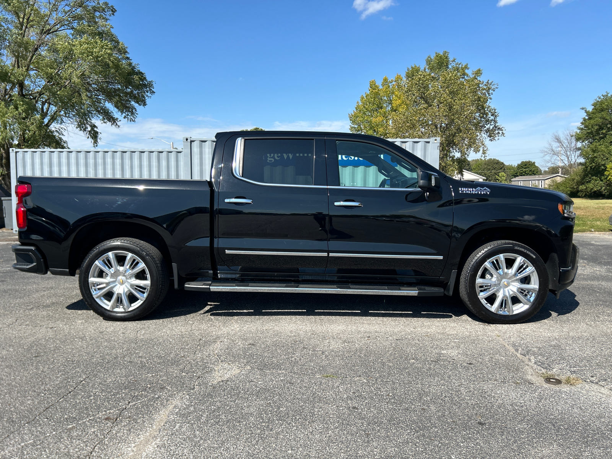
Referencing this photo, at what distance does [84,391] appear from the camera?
2783 mm

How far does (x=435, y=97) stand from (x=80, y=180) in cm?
3247

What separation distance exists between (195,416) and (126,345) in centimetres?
143

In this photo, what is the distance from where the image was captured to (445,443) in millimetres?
2240

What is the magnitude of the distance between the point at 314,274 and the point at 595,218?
62.1ft

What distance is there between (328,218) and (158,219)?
1706 millimetres

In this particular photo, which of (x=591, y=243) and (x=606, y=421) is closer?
(x=606, y=421)

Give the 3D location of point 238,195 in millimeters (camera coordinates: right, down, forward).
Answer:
(-677, -341, 4203)

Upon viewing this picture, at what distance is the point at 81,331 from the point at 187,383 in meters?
1.68

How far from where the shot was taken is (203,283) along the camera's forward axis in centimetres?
425

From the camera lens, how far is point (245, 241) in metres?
4.20

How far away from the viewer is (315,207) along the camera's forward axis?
4156mm

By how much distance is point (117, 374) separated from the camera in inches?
120

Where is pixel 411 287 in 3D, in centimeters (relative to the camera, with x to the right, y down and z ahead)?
(107, 59, 421)

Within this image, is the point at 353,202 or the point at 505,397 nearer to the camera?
the point at 505,397

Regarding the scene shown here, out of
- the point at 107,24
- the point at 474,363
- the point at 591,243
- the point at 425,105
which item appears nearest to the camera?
the point at 474,363

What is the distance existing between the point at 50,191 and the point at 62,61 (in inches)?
868

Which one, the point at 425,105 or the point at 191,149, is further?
the point at 425,105

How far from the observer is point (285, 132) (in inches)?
177

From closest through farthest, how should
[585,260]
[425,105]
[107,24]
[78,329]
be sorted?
[78,329], [585,260], [107,24], [425,105]

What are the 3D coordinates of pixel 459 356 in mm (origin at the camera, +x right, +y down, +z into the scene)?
(1253, 1040, 3408)

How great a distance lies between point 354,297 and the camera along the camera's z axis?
5.28 meters

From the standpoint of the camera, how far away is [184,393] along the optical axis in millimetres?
2770
